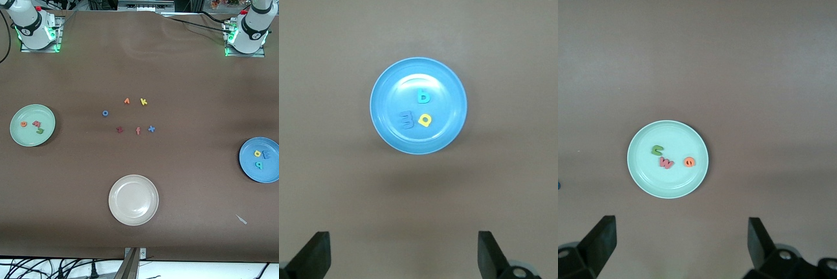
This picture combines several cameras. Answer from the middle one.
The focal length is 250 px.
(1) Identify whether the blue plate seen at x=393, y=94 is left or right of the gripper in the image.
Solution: My answer: left.
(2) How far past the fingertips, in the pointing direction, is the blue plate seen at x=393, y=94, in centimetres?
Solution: About 37.0 cm, forward only.
